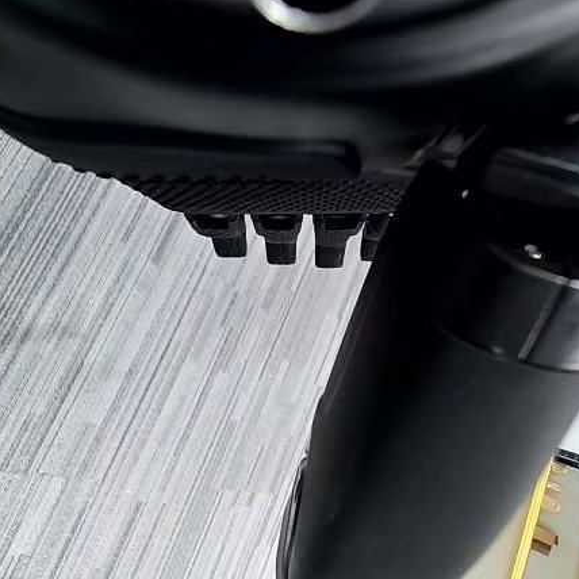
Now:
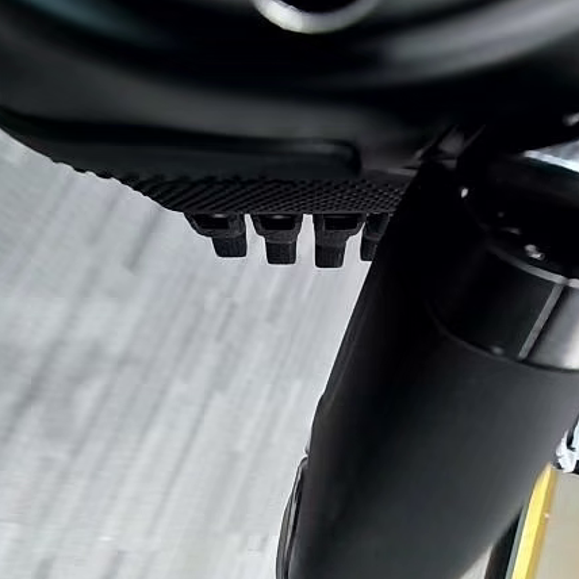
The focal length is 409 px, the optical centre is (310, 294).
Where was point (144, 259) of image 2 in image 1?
[171, 258]
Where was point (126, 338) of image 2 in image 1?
[150, 329]
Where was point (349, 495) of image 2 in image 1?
on the gripper
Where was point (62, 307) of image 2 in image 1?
[100, 300]
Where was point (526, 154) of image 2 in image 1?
on the gripper
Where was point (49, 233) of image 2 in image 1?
[94, 233]
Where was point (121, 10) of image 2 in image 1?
on the gripper
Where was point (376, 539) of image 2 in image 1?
on the gripper
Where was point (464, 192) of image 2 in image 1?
on the gripper
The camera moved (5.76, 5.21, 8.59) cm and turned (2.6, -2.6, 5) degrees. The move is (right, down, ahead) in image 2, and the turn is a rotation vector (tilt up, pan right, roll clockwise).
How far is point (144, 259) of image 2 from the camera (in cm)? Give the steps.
Match in image 1: (171, 258)
Lens distortion: small
With the camera's turn undone = (171, 258) rotated by (-2.6, 2.6, -5) degrees = (190, 288)
Shift in x = 190 - 144 = 46 px
Pixels from centre = 190 - 310 = -120 px
Depth = (focal length * move right - pixels from centre * move ahead) / shift = (409 * 5.76 - (-120) * 8.59) / 46 = (2355.84 - (-1030.8)) / 46 = 3386.64 / 46 = 73.6 cm
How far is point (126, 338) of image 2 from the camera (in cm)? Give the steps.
Match in image 1: (150, 329)
Lens distortion: small
With the camera's turn undone = (150, 329) rotated by (-2.6, 2.6, -5) degrees = (175, 360)
Shift in x = 175 - 126 = 49 px
Pixels from centre = 175 - 310 = -135 px
Depth = (focal length * move right - pixels from centre * move ahead) / shift = (409 * 5.76 - (-135) * 8.59) / 49 = (2355.84 - (-1159.65)) / 49 = 3515.49 / 49 = 71.7 cm
